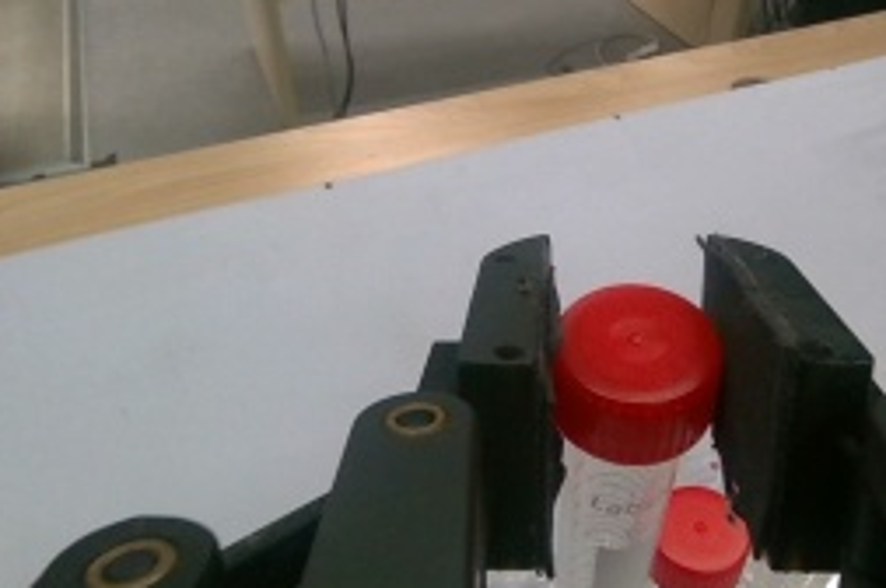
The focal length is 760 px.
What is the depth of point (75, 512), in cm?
28.4
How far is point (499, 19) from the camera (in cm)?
219.2
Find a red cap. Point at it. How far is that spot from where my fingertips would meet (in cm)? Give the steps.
Where the fingertips would meet: at (617, 304), depth: about 11.2 cm
Red cap: at (639, 344), depth: about 9.8 cm
Ahead = object depth - fingertip depth = 9.8 - 11.2 = -1.4 cm
Right of the fingertips: about 0.2 cm
Down from the fingertips: about 0.5 cm
Distance = sqrt(ahead^2 + right^2 + down^2) = sqrt((-1.4)^2 + 0.2^2 + 0.5^2) = 1.5 cm
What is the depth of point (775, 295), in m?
0.090
